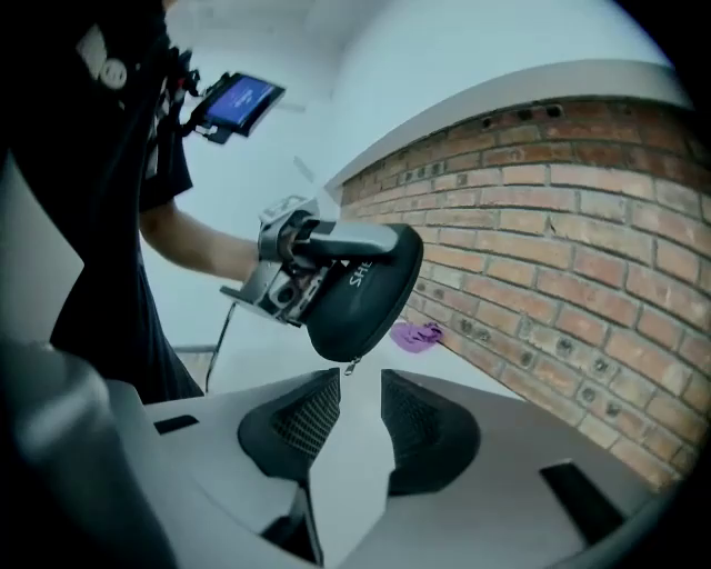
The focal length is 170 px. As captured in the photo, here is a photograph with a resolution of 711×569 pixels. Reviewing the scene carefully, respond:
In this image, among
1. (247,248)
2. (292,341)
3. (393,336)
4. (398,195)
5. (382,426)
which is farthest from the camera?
(398,195)

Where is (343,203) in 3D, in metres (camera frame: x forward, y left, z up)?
(1.154, 0.123, 0.622)

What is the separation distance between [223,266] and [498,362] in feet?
1.896

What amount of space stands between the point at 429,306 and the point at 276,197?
1301 millimetres

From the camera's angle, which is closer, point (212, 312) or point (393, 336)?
point (393, 336)

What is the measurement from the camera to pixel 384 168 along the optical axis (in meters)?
0.711

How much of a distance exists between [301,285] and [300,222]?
2.77 inches

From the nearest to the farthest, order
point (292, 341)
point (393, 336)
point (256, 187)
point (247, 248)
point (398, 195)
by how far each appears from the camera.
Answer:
point (247, 248) < point (292, 341) < point (393, 336) < point (398, 195) < point (256, 187)

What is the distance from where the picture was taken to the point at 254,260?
17.3cm

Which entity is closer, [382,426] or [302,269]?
[302,269]

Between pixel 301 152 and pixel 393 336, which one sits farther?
pixel 301 152

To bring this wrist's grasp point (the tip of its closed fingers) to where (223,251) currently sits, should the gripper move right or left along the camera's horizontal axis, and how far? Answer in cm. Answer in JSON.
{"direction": "left", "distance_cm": 15.7}

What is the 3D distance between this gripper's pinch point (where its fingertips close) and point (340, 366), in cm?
30.0

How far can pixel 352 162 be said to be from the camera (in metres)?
0.710

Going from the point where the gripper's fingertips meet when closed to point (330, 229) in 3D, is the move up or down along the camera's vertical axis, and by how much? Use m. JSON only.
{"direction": "up", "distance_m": 0.104}

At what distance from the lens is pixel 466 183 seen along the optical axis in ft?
1.275

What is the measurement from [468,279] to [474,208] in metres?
0.197

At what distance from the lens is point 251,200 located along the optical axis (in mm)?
1048

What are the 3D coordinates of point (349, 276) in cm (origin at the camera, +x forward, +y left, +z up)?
(13.7, 0.9, 1.0)

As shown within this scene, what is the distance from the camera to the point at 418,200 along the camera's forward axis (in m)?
0.557

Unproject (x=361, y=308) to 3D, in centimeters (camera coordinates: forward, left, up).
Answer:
(12.0, -0.1, -1.5)

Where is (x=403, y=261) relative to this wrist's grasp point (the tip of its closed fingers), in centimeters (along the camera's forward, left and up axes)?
(2.4, -4.2, 7.4)

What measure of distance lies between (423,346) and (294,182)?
138.5 centimetres

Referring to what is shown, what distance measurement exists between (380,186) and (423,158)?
28.2 cm

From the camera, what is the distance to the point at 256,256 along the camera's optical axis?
174mm

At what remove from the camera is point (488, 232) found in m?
0.355

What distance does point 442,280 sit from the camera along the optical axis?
48.9 cm
